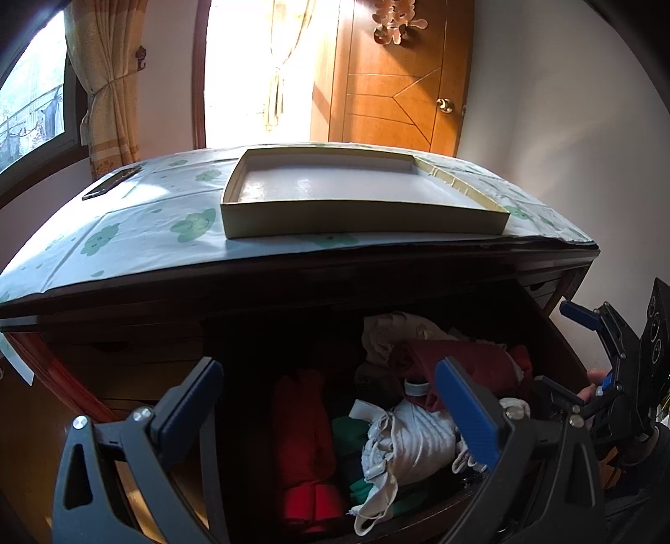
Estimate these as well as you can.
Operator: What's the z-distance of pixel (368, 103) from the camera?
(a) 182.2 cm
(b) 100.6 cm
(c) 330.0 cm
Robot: (b)
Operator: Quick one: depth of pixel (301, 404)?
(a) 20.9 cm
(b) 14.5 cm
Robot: (a)
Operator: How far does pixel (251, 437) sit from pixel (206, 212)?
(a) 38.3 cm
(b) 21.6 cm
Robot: (b)
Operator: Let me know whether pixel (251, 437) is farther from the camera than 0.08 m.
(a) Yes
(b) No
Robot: (a)
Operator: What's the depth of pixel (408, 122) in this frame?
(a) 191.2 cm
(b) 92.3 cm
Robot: (b)
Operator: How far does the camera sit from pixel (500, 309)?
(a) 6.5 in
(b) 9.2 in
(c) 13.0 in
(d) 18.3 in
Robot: (c)
